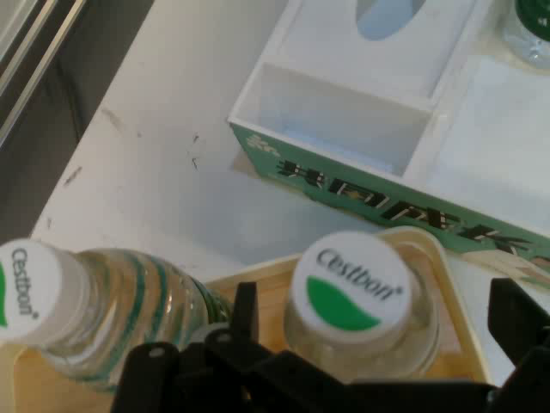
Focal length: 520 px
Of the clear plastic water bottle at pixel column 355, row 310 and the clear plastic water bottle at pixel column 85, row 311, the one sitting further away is the clear plastic water bottle at pixel column 85, row 311.
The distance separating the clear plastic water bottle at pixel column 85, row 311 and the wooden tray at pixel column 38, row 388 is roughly two hundred twenty-four millimetres.
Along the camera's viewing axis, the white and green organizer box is two hundred eighty-nine millimetres out.
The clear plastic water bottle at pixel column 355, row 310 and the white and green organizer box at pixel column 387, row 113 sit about one hundred seventy-six millimetres from each other.
